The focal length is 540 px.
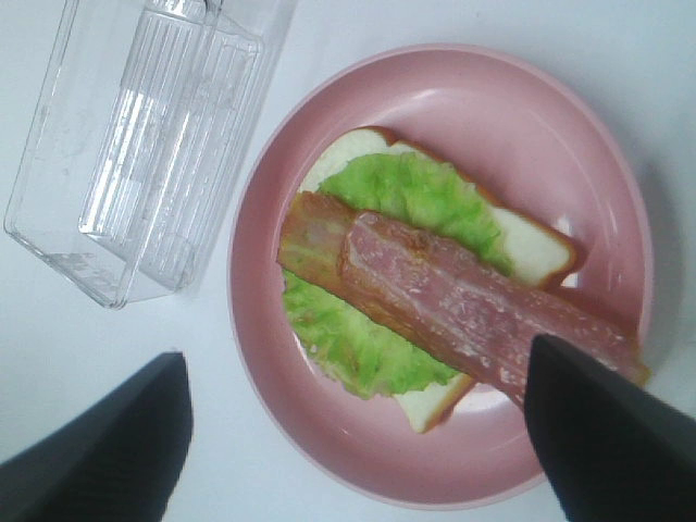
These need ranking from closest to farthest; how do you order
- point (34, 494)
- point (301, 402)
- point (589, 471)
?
point (34, 494)
point (589, 471)
point (301, 402)

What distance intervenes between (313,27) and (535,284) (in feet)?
0.638

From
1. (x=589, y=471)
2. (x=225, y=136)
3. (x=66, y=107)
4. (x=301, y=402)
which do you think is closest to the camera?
(x=589, y=471)

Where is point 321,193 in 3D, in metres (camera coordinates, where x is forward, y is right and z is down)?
(0.274, -0.014, -0.024)

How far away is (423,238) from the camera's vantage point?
0.801 feet

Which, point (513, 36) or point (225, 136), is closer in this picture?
point (513, 36)

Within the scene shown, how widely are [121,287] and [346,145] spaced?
0.161 m

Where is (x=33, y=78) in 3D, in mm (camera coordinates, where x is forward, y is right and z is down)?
(458, -263, -135)

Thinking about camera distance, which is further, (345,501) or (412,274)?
(345,501)

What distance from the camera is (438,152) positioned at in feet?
0.880

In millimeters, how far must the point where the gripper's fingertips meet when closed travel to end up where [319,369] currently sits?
180

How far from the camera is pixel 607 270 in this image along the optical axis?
0.227 m

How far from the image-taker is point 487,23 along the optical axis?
0.870 ft

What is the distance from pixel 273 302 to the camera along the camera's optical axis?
305 mm

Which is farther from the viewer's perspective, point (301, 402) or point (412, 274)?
point (301, 402)

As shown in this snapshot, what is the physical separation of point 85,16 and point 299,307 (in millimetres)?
279

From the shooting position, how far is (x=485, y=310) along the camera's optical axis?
0.227 metres

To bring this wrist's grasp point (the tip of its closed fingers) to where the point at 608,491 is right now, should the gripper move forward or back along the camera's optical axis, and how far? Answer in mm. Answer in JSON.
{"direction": "back", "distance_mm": 32}

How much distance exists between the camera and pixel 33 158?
0.381m

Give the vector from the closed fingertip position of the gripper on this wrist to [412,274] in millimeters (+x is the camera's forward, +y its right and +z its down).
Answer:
(125, 29, -16)

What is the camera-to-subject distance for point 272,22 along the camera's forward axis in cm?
33.1

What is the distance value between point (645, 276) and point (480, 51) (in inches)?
4.41

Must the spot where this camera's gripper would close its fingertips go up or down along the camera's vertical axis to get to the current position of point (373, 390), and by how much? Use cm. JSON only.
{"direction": "down", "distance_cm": 4.0}

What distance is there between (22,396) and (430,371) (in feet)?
1.197

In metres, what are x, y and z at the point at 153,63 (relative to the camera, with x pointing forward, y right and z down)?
(0.383, -0.136, -0.124)

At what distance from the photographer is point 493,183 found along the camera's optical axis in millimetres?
255

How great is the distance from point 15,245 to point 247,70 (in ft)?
0.886
